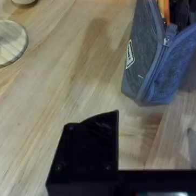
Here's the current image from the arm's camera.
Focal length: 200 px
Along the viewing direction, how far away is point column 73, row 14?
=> Point column 73, row 14 sits about 37.5 cm away.
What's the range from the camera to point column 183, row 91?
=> Looks like 28.3 cm.
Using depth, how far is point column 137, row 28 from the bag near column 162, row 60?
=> Around 6.0 cm.
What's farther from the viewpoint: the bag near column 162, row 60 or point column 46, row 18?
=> Point column 46, row 18, by depth.
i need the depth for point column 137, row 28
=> Roughly 25.3 cm from the viewpoint.
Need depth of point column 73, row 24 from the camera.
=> Approximately 36.3 cm.
